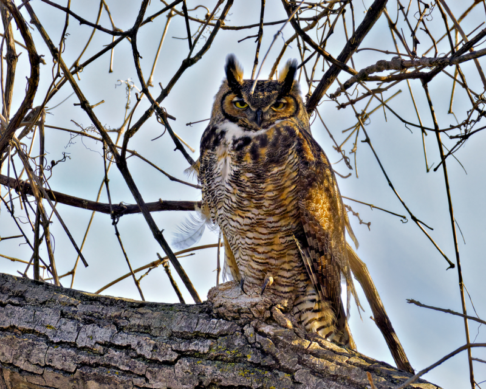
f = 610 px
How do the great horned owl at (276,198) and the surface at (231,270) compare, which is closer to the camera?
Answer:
Going with the great horned owl at (276,198).
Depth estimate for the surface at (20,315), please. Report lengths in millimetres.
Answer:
Maybe 861 millimetres.
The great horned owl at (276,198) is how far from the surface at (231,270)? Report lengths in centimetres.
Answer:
Roughly 21.7 centimetres in a straight line.
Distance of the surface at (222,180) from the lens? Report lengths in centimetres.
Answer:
103.6 centimetres from the camera.
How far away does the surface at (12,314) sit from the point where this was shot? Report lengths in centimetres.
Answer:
Depth: 86.2 centimetres.
